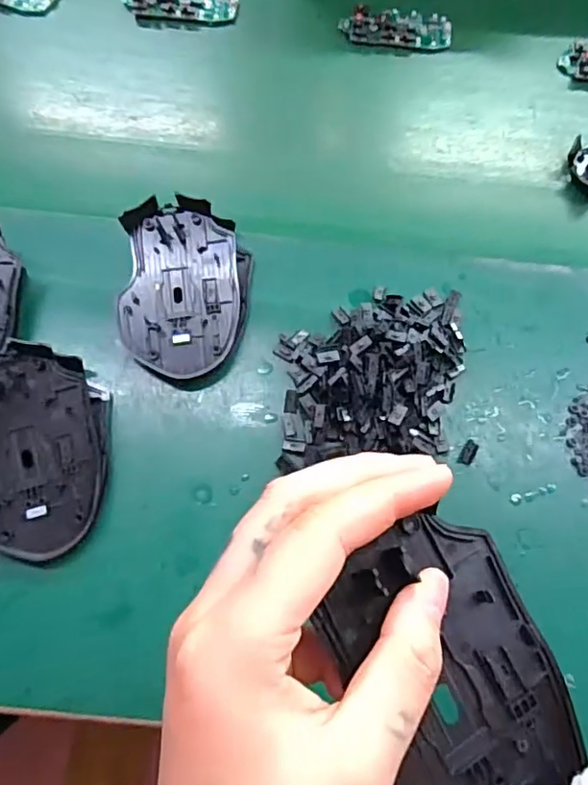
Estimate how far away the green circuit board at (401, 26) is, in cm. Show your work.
Opposite edges: (338, 23), (452, 36)
Physical size ≈ 10.2 cm
Size in pixels = √((452 - 338)² + (36 - 23)²) = 115 px
Focal length ≈ 570 px
Distance = focal length × physical size / size in pixels = 570 × 10.2 / 115 = 50.6 cm
